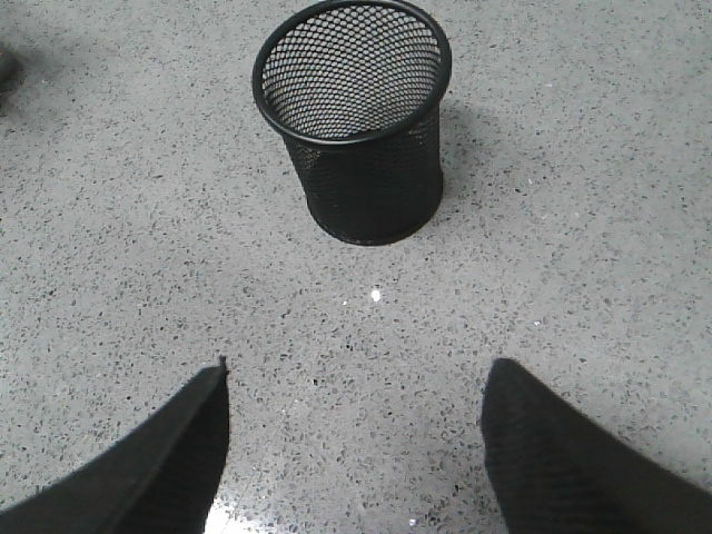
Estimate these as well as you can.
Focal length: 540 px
Camera distance of the surface at (285,398)? Use a full sentence.
Relative to the camera, the surface at (285,398) sits at a depth of 27.6 centimeters.
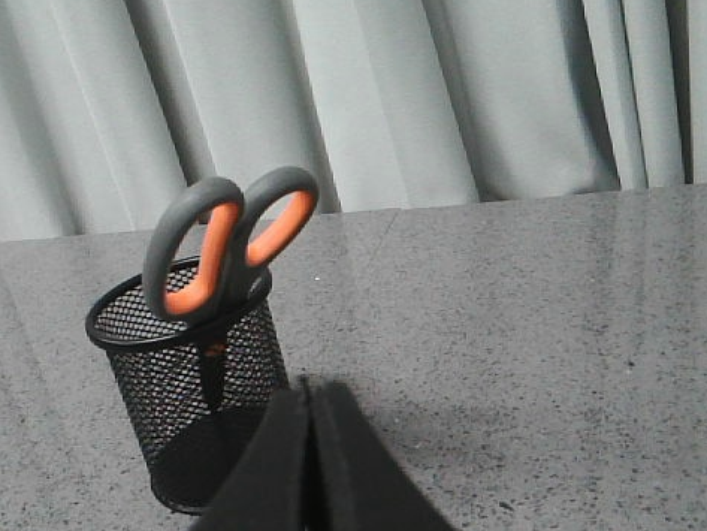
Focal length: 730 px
Camera distance of the surface at (526,127)? Use a full sentence.
Relative to the camera, the surface at (526,127) sits at a depth of 65.0 centimeters.
